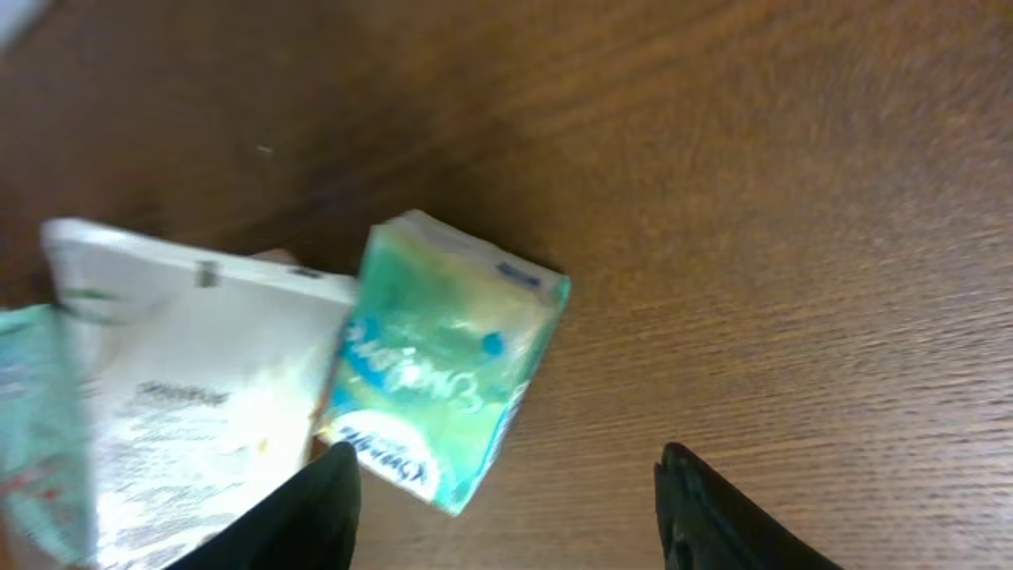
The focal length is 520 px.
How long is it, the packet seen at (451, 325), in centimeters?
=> My estimate is 7.3 cm.
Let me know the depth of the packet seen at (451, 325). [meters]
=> 0.128 m.
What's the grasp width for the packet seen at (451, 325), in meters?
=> Best guess: 0.051 m.
